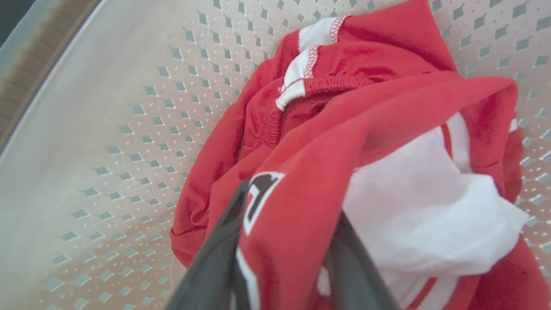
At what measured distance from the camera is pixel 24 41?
0.134m

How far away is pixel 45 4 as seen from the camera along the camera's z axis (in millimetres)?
134

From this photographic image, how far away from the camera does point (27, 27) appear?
133 mm

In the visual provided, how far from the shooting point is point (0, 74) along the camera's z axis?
0.432 ft

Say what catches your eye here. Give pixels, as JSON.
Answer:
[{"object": "clothing", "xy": [369, 78]}]

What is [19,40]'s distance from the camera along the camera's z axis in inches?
5.22
